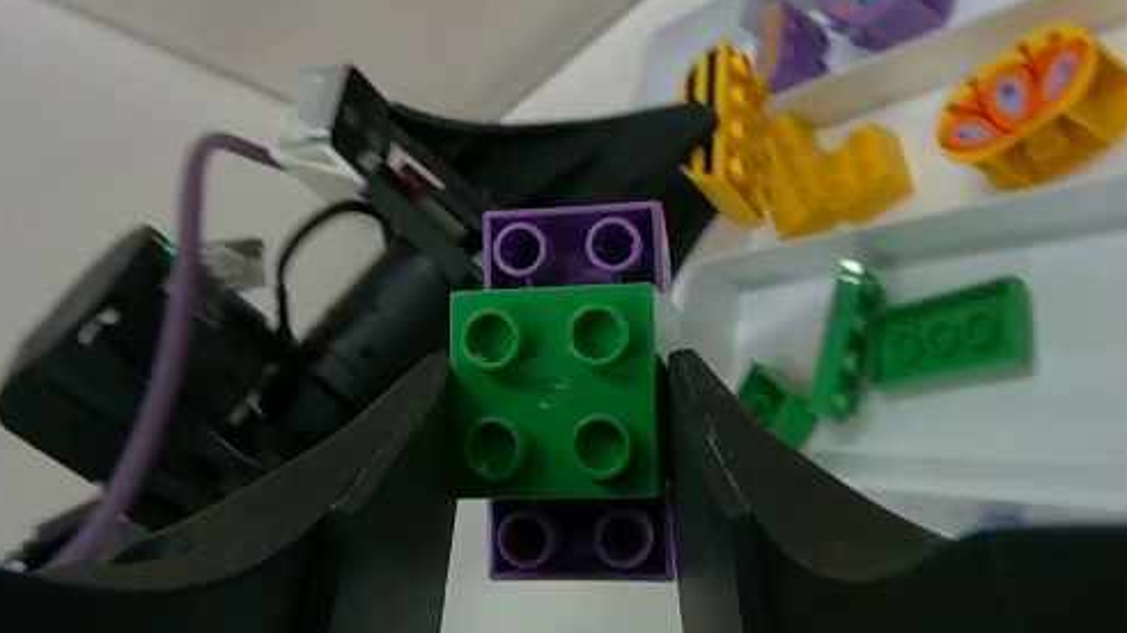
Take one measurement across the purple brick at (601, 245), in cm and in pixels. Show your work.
Real size ≈ 3.2 cm
Edges: (485, 245), (666, 245)
Size in the image = 666 − 485 = 181 px
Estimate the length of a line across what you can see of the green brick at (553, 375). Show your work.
Real size ≈ 3.1 cm
Edges: (551, 287), (558, 495)
Size in the image = √((558 − 551)² + (495 − 287)²) = 208 px
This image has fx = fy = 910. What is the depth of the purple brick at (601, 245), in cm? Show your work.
Distance = focal length × real size / size in the image = 910 × 3.2 / 181 = 16.1 cm
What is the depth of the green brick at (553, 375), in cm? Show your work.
Distance = focal length × real size / size in the image = 910 × 3.1 / 208 = 13.6 cm
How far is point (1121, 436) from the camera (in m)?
0.280
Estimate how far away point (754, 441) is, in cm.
10.1
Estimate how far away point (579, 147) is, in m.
0.312
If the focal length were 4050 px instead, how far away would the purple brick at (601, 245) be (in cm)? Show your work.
Distance = focal length × real size / size in the image = 4050 × 3.2 / 181 = 71.6 cm
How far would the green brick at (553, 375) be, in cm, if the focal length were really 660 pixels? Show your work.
Distance = focal length × real size / size in the image = 660 × 3.1 / 208 = 9.8 cm
